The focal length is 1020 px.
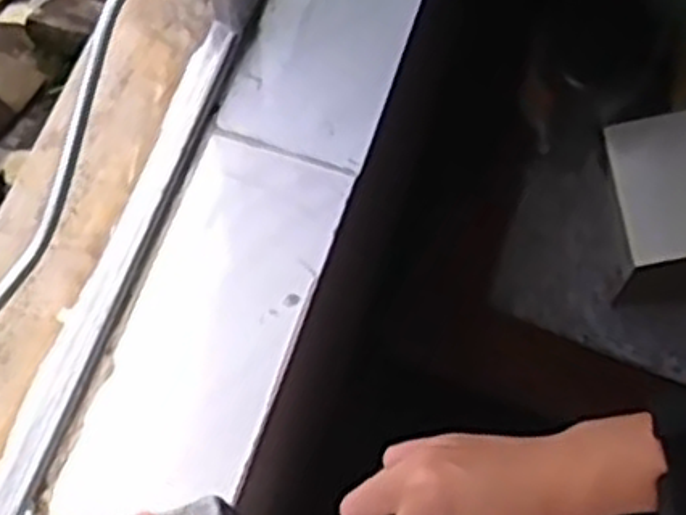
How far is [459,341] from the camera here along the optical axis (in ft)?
2.92

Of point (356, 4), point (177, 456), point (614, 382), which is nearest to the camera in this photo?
point (177, 456)

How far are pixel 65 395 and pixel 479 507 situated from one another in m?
0.25

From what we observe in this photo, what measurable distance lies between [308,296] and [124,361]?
4.43 inches

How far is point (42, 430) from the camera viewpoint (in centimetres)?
58.3

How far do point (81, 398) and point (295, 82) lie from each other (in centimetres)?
24.2

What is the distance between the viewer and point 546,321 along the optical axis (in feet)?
2.95

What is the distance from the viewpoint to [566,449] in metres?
0.48

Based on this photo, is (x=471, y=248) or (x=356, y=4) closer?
(x=356, y=4)

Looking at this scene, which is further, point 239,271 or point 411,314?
point 411,314

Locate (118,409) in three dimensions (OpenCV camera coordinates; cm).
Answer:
(-12.6, 8.4, 59.3)

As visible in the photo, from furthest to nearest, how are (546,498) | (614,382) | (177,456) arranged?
(614,382) → (177,456) → (546,498)

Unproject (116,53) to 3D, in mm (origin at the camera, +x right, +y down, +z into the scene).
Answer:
(-157, -142, 701)

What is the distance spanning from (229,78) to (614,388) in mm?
438

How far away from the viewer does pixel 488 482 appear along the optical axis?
472 millimetres

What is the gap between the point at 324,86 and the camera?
67.6 centimetres

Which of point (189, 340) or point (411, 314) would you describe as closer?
point (189, 340)

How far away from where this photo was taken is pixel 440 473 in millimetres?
475

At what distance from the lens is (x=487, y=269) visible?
92.7cm

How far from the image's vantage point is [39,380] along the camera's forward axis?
1.993 ft

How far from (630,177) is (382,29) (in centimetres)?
27.0

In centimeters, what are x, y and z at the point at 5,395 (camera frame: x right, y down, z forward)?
(-19.6, 7.9, 61.4)

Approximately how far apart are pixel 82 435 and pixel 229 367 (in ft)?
0.29
